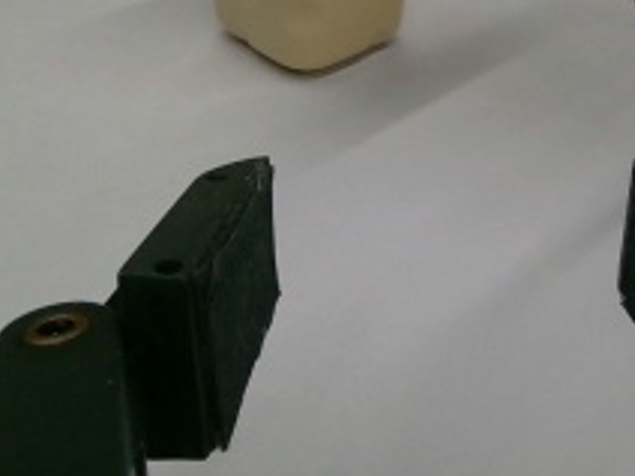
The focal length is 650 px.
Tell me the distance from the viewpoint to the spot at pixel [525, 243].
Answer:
24.8 cm
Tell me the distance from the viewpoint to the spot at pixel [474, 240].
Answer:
25.0 cm
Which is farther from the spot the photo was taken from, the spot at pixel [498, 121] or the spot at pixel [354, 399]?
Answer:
the spot at pixel [498, 121]
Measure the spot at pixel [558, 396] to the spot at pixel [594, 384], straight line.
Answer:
1.4 cm
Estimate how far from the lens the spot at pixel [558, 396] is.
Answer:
20.1 cm
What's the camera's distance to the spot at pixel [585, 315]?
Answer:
22.3 cm
